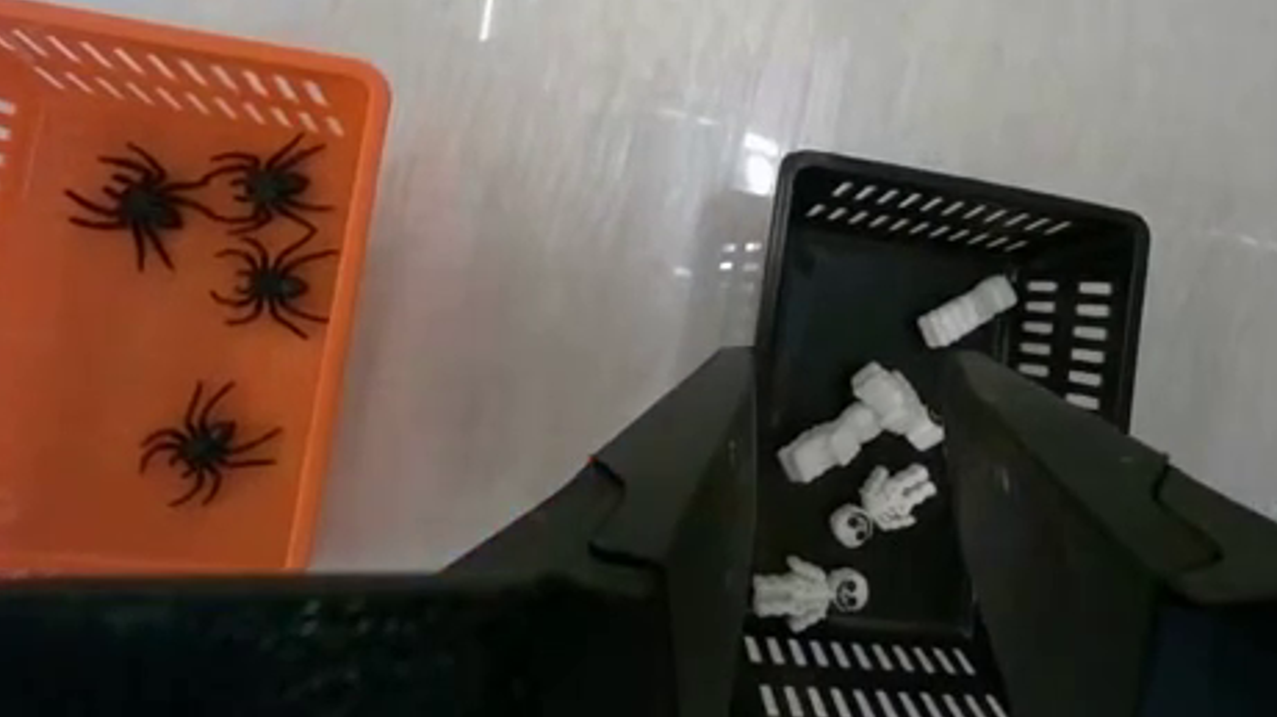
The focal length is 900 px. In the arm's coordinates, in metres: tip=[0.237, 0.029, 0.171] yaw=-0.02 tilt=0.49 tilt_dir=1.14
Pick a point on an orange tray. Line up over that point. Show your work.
Orange tray: pixel (103, 325)
Where the gripper would land: (689, 347)
Offset right in the image ≈ -0.161 m
Offset up in the image ≈ 0.007 m
Image right, in the arm's axes = (cos(yaw), sin(yaw)) = (cos(-0.02), sin(-0.02)) = (1.000, -0.020)
Image up, in the arm's axes = (-sin(yaw), cos(yaw)) = (0.020, 1.000)
Move = offset right × image right + offset up × image up = -0.161 × (1.000, -0.020) + 0.007 × (0.020, 1.000) = (-0.161, 0.010) m
Target = tip + move = (0.237, 0.029) + (-0.161, 0.010) = (0.076, 0.039) m
Distance to move = √((-0.161)² + 0.010²) = 0.161 m
Lined up before moving (within 0.02 m)? 0.161 ≥ 0.02, so no
